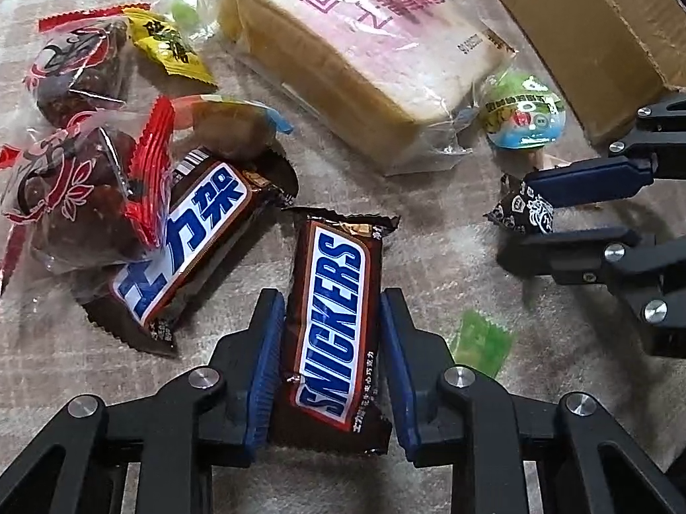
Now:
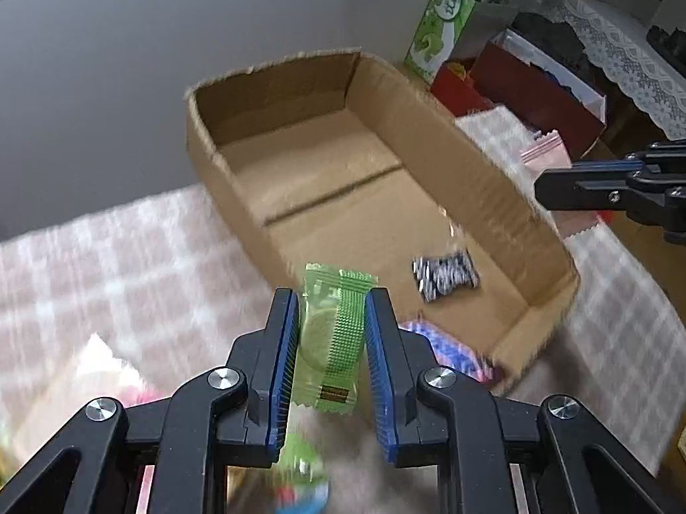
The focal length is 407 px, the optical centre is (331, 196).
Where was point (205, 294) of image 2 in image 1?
out of view
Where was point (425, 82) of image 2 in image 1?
out of view
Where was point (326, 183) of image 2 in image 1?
out of view
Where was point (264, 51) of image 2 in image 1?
out of view
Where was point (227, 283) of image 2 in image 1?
out of view
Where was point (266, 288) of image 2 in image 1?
out of view
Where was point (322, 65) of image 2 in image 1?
out of view
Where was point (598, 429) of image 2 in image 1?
on the gripper
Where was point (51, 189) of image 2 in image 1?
out of view
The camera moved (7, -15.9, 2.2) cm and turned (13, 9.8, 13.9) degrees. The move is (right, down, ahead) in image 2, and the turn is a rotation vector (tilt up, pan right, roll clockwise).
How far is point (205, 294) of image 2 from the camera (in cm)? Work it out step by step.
In image 1: out of view, so can't triangulate
Depth ≈ 23.6 cm
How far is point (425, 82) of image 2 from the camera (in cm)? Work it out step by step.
In image 1: out of view, so can't triangulate
Depth ≈ 92.3 cm
